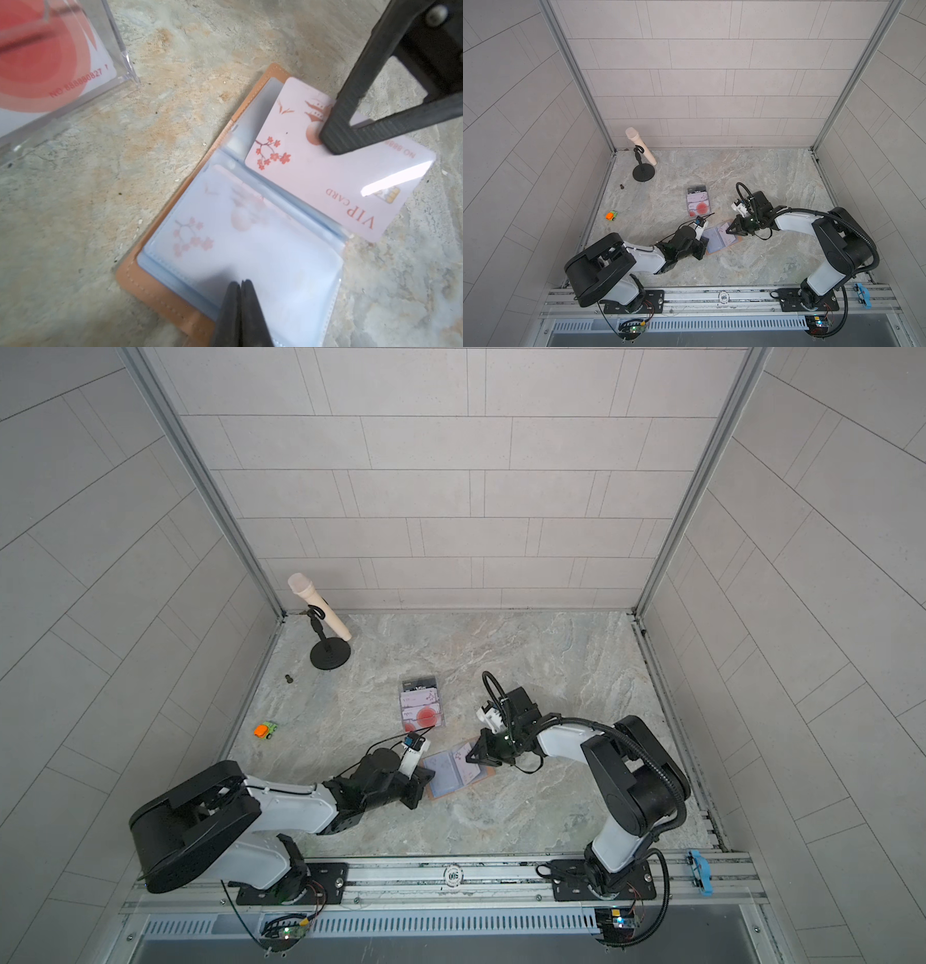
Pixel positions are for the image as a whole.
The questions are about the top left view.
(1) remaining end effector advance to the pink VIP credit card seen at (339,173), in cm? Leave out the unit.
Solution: 3.7
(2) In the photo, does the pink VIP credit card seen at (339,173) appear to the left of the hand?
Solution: no
